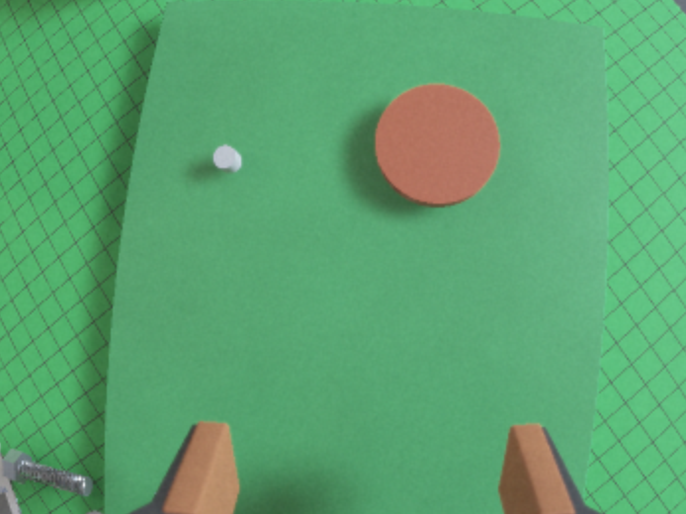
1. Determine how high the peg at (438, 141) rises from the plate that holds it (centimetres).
0.7 centimeters
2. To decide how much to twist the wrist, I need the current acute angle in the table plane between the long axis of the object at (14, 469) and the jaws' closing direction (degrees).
3 deg
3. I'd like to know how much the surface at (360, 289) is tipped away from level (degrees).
0 deg
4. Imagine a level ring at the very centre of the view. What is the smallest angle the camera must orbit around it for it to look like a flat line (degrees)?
83 deg
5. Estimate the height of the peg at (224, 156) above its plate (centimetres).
0.7 centimeters
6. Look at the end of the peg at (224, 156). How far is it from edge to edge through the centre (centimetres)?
0.8 centimeters
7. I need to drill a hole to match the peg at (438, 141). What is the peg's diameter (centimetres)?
4.0 centimeters
